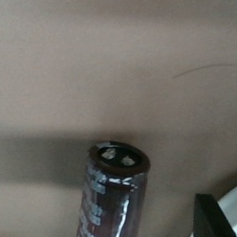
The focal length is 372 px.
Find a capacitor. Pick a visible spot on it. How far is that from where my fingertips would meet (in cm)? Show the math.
Where the fingertips would meet: at (84, 214), depth ≈ 16.4 cm
Capacitor: at (110, 211), depth ≈ 16.7 cm
Forward = object depth - fingertip depth = 16.7 - 16.4 = 0.3 cm
Right of the fingertips ≈ 1.1 cm
Down from the fingertips ≈ 0.0 cm
Total distance = √(forward² + right² + down²) = √(0.3² + 1.1² + 0.0²) = 1.1 cm
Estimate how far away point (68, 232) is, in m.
0.205
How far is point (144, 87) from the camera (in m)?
0.179
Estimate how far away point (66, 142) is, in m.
0.189
